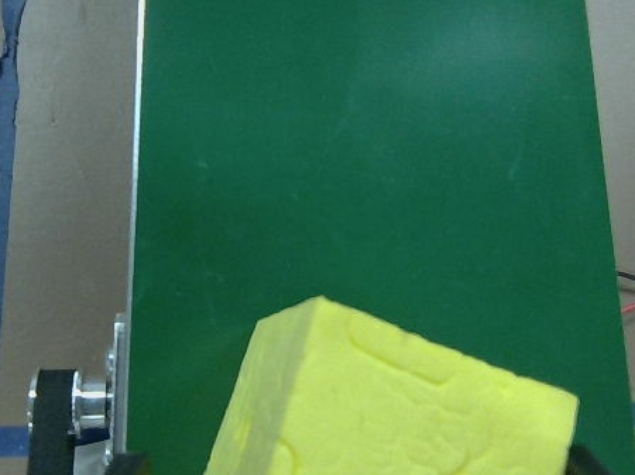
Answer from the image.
1. How far does the camera sit from the spot at x=328, y=423 (centimetres)? Round it. Say it as you would aloud.
thirteen centimetres
2. whether the spot at x=298, y=217 is farther from the viewer than the spot at x=419, y=386
yes
3. Range to the spot at x=196, y=143 (centimetres)? Round it. Say it as you would aloud.
eighteen centimetres
4. In this picture, how far from the camera is the spot at x=230, y=82 (centimetres)? Round it. Say it as you would aloud.
nineteen centimetres
5. From where this photo was taken, how far away is the spot at x=199, y=137 (centimetres)? Round it. Say it as you would aloud.
eighteen centimetres
6. How far does the camera sit from the spot at x=384, y=193 (centimetres)? Round it. Say it as you would aloud.
twenty centimetres
7. Checking: how far is the spot at x=230, y=82 from the spot at x=328, y=423 (centimetres)? Round it. Say it as you would aloud.
eleven centimetres
